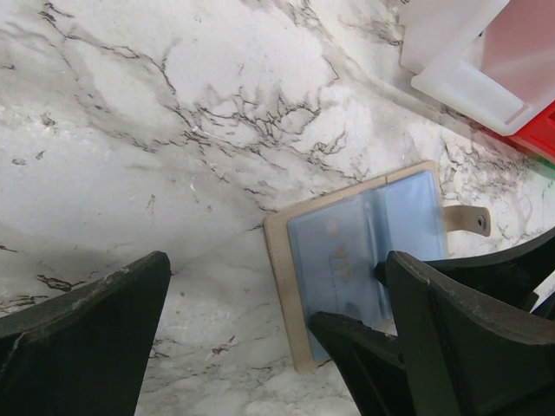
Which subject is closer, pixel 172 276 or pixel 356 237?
pixel 172 276

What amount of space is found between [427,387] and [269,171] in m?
0.14

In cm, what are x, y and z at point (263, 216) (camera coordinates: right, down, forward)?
(-0.8, 0.5, 21.6)

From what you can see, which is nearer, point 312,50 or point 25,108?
point 25,108

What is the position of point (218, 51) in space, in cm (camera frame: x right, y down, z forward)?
(-3.0, -8.2, 19.9)

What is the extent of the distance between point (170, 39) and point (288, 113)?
0.07 meters

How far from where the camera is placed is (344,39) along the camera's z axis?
242mm

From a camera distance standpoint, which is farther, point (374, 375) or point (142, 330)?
point (374, 375)

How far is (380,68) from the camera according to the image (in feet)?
0.85

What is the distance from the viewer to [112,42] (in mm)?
173

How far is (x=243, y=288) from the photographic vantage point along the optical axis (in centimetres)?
21.1

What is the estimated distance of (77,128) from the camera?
168mm

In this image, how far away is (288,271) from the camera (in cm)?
22.6

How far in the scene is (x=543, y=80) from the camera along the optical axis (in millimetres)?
269

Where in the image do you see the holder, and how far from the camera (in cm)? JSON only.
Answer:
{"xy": [343, 251], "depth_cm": 24.8}

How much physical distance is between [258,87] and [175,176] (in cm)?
6.9

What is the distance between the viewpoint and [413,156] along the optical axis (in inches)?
11.01
